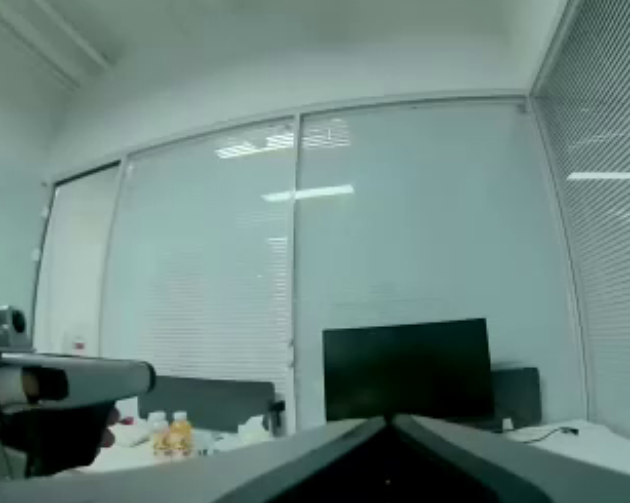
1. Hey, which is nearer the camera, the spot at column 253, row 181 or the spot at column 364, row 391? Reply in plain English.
I'd say the spot at column 364, row 391.
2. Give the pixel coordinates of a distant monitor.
column 407, row 370
